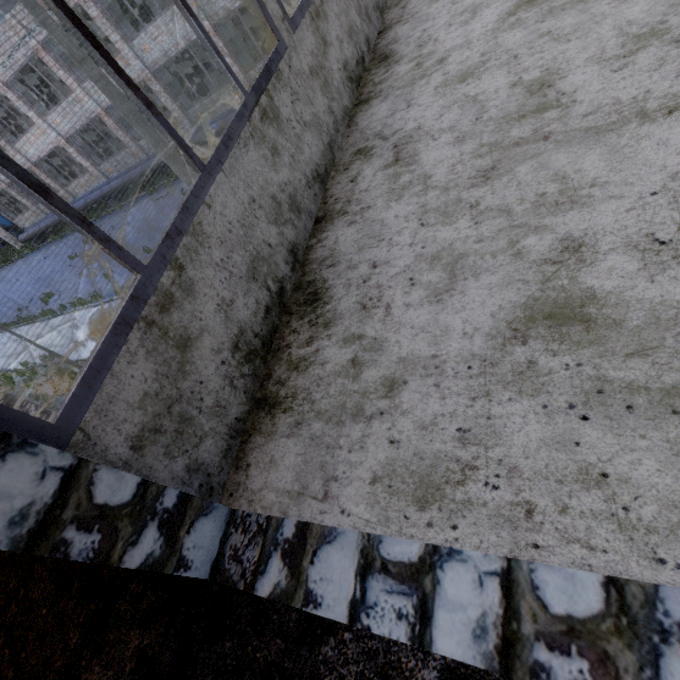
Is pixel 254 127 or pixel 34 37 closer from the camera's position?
pixel 254 127

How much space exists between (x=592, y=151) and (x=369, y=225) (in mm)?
1238

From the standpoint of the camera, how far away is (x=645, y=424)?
1.26 m

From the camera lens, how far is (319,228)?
2.86 meters

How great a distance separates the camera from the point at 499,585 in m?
1.20

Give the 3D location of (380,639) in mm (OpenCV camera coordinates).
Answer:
(133, 991, 1277)

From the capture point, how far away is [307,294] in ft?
8.21

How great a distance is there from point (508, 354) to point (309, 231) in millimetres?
1783

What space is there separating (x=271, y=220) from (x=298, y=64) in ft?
4.59

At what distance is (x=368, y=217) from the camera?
8.62 feet

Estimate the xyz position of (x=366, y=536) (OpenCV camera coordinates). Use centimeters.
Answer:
(10, 75, 148)

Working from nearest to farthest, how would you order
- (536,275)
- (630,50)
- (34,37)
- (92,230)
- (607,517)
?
(607,517) → (92,230) → (536,275) → (630,50) → (34,37)

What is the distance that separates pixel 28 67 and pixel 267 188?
43948 mm

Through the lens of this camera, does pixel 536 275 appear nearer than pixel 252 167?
Yes

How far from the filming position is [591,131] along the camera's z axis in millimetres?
2058

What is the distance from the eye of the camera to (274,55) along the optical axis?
272 centimetres

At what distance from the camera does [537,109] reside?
2367 millimetres

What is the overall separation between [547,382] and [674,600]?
2.29ft

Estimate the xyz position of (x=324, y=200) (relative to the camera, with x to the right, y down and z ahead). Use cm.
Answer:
(-12, -107, 304)

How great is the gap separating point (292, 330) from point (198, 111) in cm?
2354

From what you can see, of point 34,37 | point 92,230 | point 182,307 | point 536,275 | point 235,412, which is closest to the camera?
point 92,230

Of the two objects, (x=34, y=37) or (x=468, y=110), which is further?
(x=34, y=37)

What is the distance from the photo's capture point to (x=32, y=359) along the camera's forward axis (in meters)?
18.2
